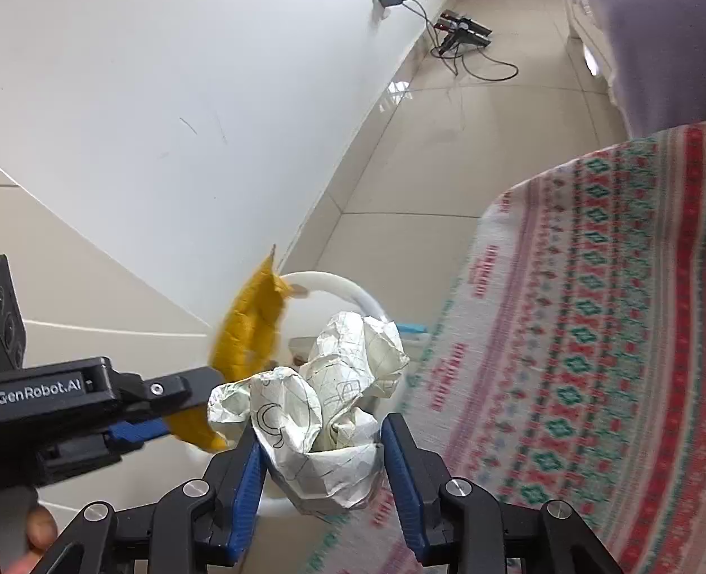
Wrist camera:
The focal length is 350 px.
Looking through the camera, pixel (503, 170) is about 0.649 metres away.
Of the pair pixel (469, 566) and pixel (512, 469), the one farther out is pixel (512, 469).
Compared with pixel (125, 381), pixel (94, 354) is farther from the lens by 0.152 metres.
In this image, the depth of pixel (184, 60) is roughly 0.393 metres.
